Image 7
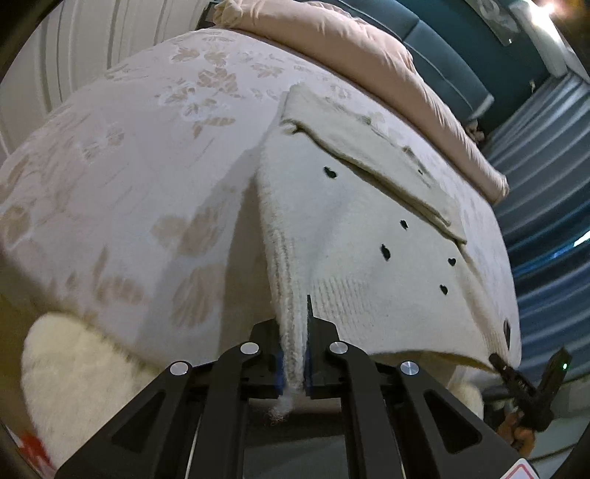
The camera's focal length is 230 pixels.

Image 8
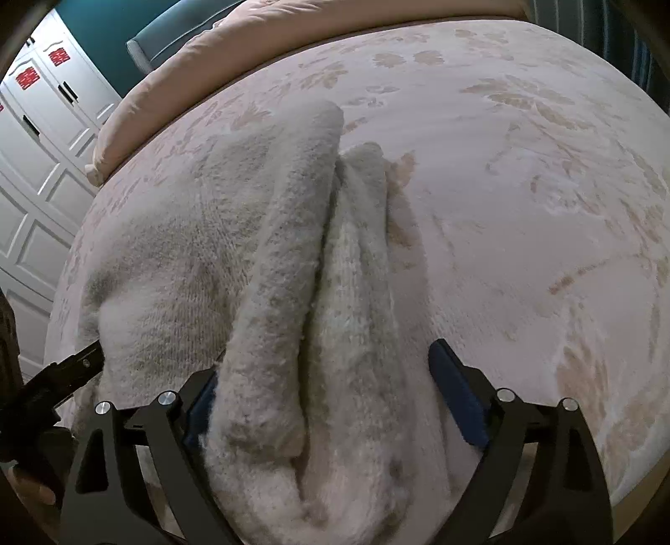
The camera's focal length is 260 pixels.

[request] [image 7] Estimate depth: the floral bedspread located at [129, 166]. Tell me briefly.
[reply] 8 in, roughly.
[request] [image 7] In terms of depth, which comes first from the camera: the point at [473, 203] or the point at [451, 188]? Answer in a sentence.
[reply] The point at [451, 188] is closer to the camera.
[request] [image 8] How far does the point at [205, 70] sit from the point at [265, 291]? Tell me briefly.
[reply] Just about 30 in.
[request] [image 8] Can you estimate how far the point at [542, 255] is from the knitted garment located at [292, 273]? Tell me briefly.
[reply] Around 5 in, point to point.
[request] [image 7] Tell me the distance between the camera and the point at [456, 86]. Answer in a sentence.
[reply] That's 44 in.
